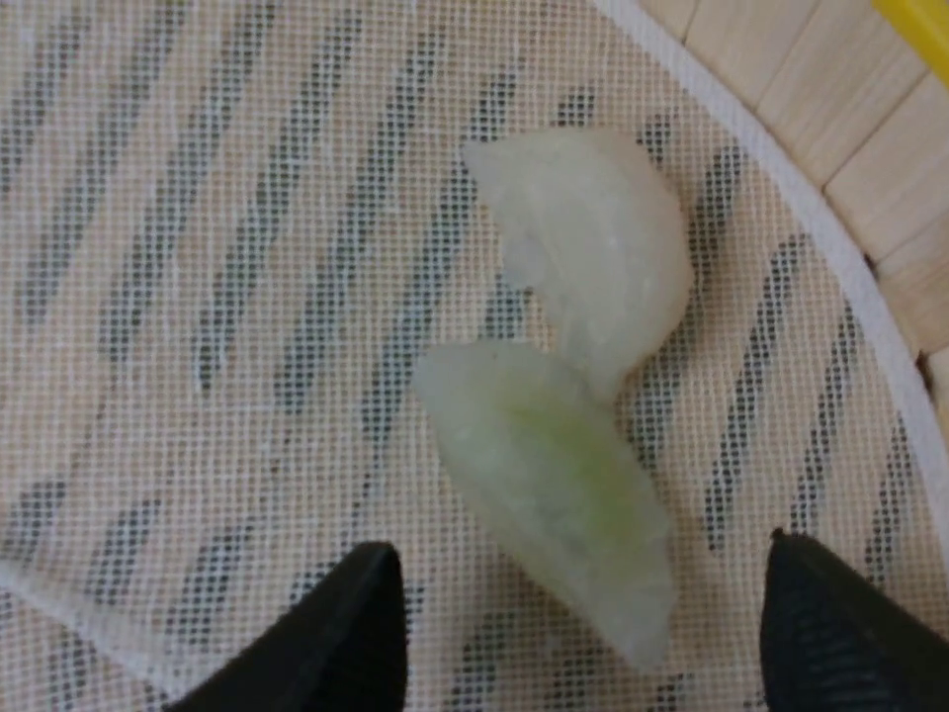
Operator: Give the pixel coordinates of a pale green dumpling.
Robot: <547, 476>
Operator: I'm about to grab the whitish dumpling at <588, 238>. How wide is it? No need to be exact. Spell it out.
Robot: Three centimetres.
